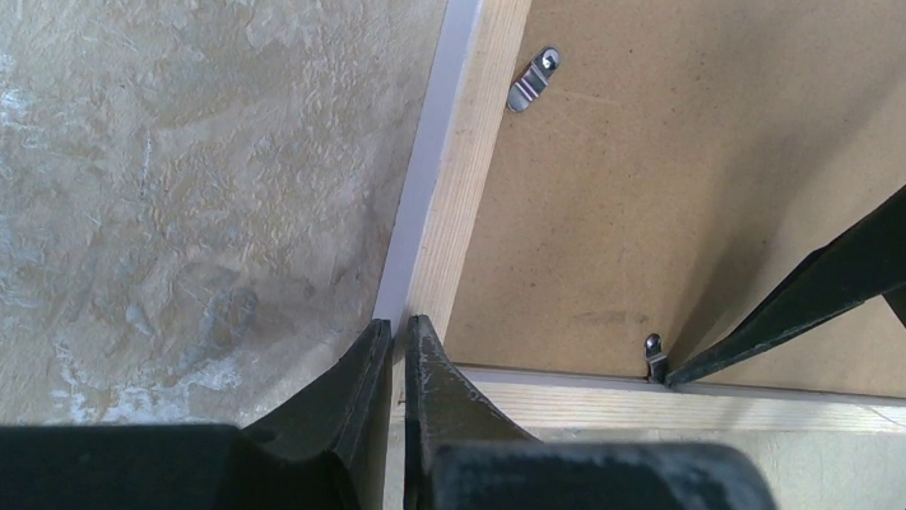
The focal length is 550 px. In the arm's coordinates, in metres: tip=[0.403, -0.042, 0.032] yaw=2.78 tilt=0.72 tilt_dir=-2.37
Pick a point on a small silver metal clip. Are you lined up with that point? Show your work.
Small silver metal clip: pixel (532, 83)
Where the gripper would land if it went straight down: (382, 309)
Offset right in the image ≈ 0.042 m
Offset up in the image ≈ 0.066 m
Image right, in the arm's axes = (cos(yaw), sin(yaw)) = (cos(2.78), sin(2.78)) = (-0.935, 0.354)
Image up, in the arm's axes = (-sin(yaw), cos(yaw)) = (-0.354, -0.935)
Move = offset right × image right + offset up × image up = 0.042 × (-0.935, 0.354) + 0.066 × (-0.354, -0.935) = (-0.063, -0.047) m
New position = tip + move = (0.403, -0.042) + (-0.063, -0.047) = (0.340, -0.089) m
Length of the move = √((-0.063)² + (-0.047)²) = 0.079 m
Lined up (within 0.02 m)? 0.079 ≥ 0.02, so no
